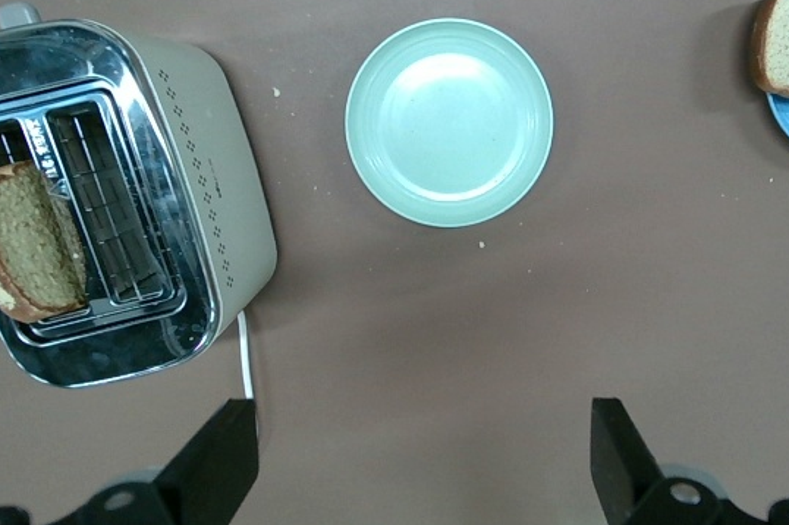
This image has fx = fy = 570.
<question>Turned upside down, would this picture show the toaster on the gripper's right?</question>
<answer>yes</answer>
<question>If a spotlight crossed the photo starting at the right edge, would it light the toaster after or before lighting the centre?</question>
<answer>after</answer>
